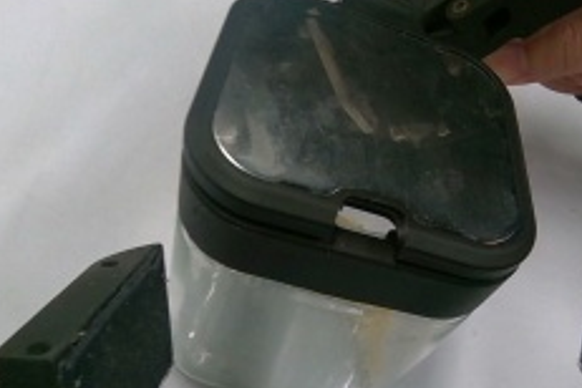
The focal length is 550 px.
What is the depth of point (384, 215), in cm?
11.1
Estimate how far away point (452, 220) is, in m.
0.112
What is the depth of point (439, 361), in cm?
19.6
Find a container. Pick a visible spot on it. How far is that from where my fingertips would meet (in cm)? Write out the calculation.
Where the fingertips would meet: pixel (371, 279), depth ≈ 11.2 cm
Container: pixel (353, 233), depth ≈ 11.2 cm
Forward = object depth - fingertip depth = 11.2 - 11.2 = 0.0 cm
Right of the fingertips ≈ -0.3 cm
Down from the fingertips ≈ -0.9 cm
Distance = √(forward² + right² + down²) = √(0.0² + (-0.3)² + (-0.9)²) = 0.9 cm
